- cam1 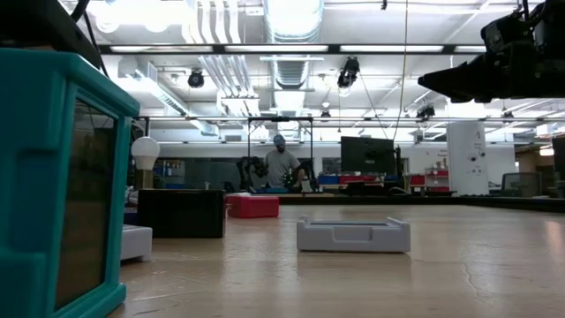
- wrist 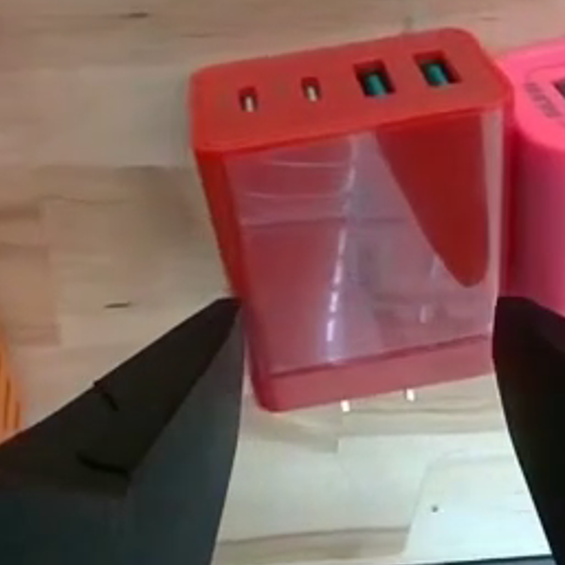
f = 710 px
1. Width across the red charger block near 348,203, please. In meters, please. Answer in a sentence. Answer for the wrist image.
The span of the red charger block near 348,203 from edge to edge is 0.042m.
